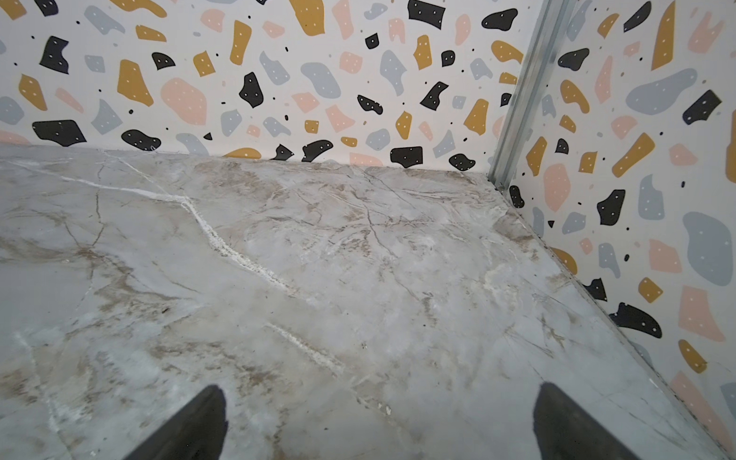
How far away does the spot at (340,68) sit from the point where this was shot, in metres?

~0.446 m

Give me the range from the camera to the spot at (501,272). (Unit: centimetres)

~32.3 cm

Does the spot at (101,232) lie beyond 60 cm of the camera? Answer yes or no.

no

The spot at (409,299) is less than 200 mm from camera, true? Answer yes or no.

no

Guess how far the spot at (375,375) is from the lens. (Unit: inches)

~8.8 in

